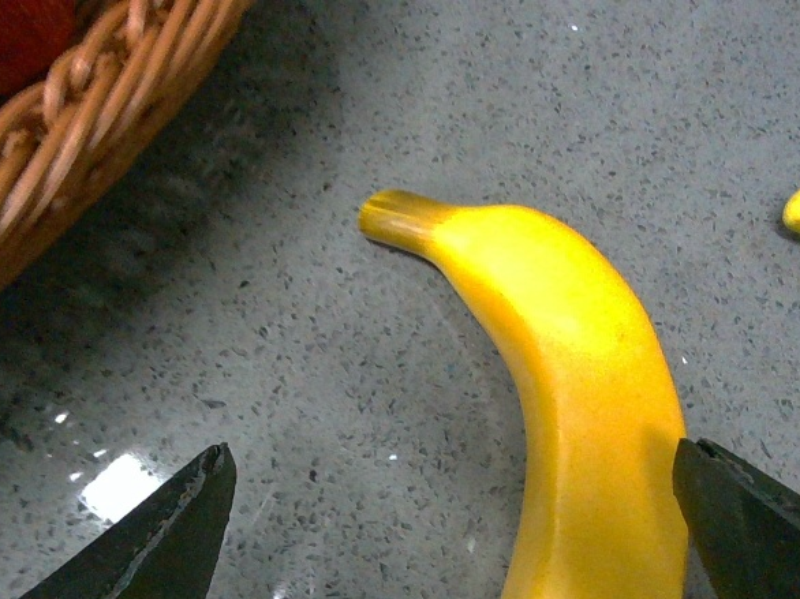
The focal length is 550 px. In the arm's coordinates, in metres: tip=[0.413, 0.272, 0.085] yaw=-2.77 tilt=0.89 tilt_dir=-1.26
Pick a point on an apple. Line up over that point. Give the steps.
Apple: at (8, 40)
Spot straight below the gripper: (406, 485)
Offset right in the image ~ -0.109 m
Offset up in the image ~ 0.106 m
Image right, in the arm's axes = (cos(yaw), sin(yaw)) = (cos(-2.77), sin(-2.77)) = (-0.932, -0.363)
Image up, in the arm's axes = (-sin(yaw), cos(yaw)) = (0.363, -0.932)
Move = offset right * image right + offset up * image up = -0.109 * (-0.932, -0.363) + 0.106 * (0.363, -0.932) = (0.140, -0.059) m
New position = tip + move = (0.413, 0.272) + (0.140, -0.059) = (0.553, 0.213) m
Distance to move = sqrt(0.140**2 + (-0.059)**2) = 0.152 m
Lined up already (within 0.02 m)? 0.152 >= 0.02, so no
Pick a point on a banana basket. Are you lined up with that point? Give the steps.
Banana basket: at (67, 137)
Spot straight below the gripper: (406, 485)
Offset right in the image ~ -0.072 m
Offset up in the image ~ 0.056 m
Image right, in the arm's axes = (cos(yaw), sin(yaw)) = (cos(-2.77), sin(-2.77)) = (-0.932, -0.363)
Image up, in the arm's axes = (-sin(yaw), cos(yaw)) = (0.363, -0.932)
Move = offset right * image right + offset up * image up = -0.072 * (-0.932, -0.363) + 0.056 * (0.363, -0.932) = (0.087, -0.026) m
New position = tip + move = (0.413, 0.272) + (0.087, -0.026) = (0.500, 0.246) m
Distance to move = sqrt(0.087**2 + (-0.026)**2) = 0.091 m
Lined up (within 0.02 m)? 0.091 >= 0.02, so no
